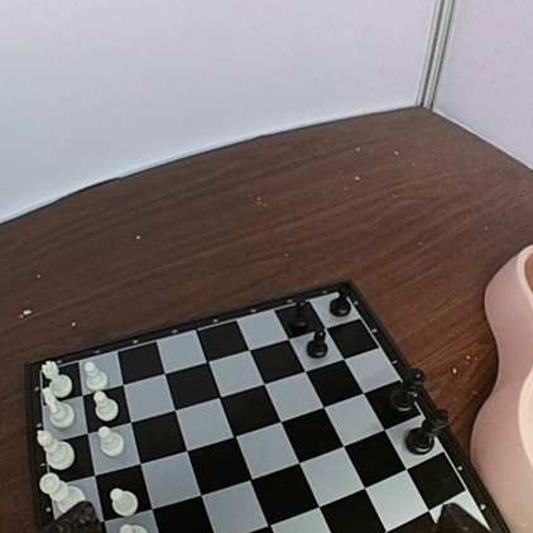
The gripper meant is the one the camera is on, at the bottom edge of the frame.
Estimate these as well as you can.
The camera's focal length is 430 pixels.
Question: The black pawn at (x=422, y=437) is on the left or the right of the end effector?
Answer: right

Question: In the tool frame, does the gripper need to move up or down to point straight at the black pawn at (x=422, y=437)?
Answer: down

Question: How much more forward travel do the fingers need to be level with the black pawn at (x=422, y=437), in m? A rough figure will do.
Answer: about 0.14 m

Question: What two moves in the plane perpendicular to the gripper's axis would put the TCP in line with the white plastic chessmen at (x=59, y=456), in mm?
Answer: 134 mm to the left; 98 mm down

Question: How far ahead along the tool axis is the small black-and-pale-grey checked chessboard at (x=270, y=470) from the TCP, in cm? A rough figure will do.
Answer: about 13 cm

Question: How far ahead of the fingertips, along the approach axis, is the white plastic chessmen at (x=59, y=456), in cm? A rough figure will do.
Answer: about 12 cm

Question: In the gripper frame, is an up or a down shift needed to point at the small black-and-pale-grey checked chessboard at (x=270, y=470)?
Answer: down

